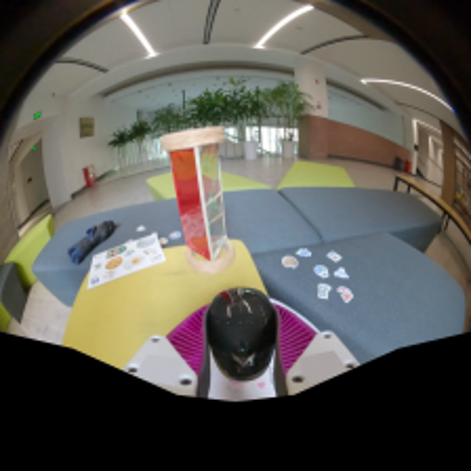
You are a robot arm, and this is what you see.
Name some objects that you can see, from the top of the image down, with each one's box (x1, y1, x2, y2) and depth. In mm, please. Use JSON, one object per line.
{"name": "green potted plant", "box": [267, 82, 313, 158], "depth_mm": 3335}
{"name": "green potted plant", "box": [109, 128, 130, 168], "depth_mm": 4785}
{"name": "lime green bench", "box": [278, 162, 355, 189], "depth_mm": 1172}
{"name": "red fire extinguisher", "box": [82, 166, 97, 187], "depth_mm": 3736}
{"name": "lime green bench", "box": [147, 172, 271, 200], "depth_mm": 1054}
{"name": "blue upholstered bench", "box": [280, 187, 442, 252], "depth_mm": 666}
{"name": "blue upholstered bench", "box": [32, 189, 322, 305], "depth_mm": 643}
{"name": "dark blue folded umbrella", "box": [67, 221, 116, 265], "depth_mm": 539}
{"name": "small paper sticker", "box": [282, 257, 299, 269], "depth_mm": 439}
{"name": "small paper sticker", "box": [313, 265, 328, 278], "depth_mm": 400}
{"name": "small paper sticker", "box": [334, 267, 349, 280], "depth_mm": 386}
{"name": "small paper sticker", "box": [318, 284, 332, 299], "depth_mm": 349}

